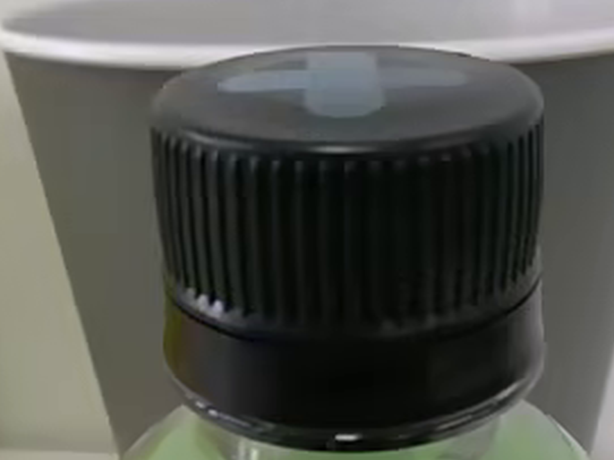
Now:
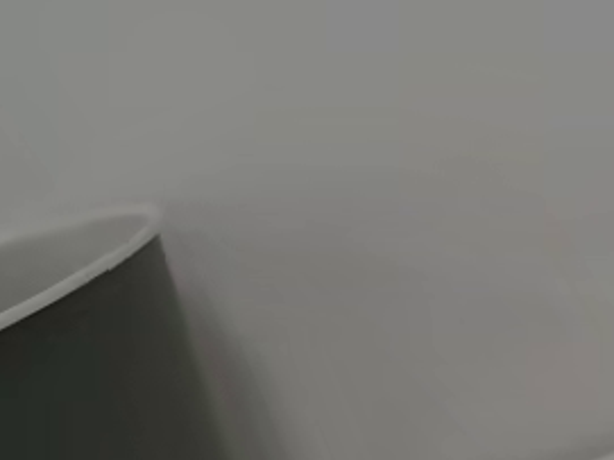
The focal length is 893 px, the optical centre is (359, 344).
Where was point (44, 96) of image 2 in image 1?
out of view
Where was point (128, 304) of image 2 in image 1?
out of view
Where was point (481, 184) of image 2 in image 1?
out of view
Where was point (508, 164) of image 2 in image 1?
out of view
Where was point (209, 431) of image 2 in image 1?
out of view
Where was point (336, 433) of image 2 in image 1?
out of view
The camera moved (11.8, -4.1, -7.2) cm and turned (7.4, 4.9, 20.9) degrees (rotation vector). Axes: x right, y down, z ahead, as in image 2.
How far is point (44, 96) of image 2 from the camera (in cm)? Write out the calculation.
In image 1: out of view, so can't triangulate
Estimated depth: about 41.9 cm
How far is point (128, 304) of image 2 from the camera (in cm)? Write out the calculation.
In image 1: out of view, so can't triangulate
Estimated depth: about 31.5 cm
